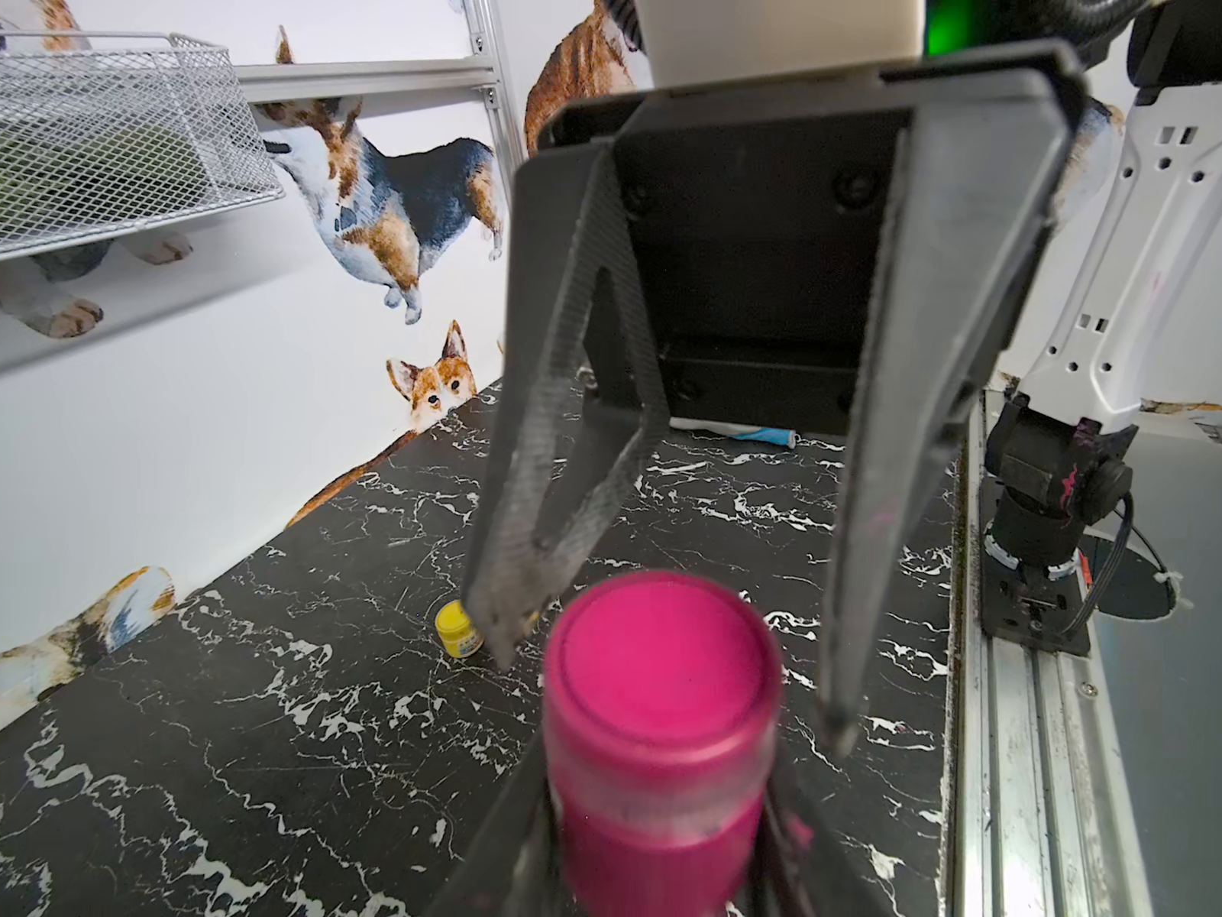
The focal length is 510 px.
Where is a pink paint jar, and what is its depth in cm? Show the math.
Location: (661, 708)
Endpoints: (544, 744), (774, 744)
Apparent size = 774 - 544 = 230 px
Physical size: about 2.9 cm
Depth = focal length * physical size / apparent size = 510 * 2.9 / 230 = 6.4 cm
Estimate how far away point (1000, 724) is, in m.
0.364
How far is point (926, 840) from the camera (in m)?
0.069
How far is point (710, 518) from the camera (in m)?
0.555
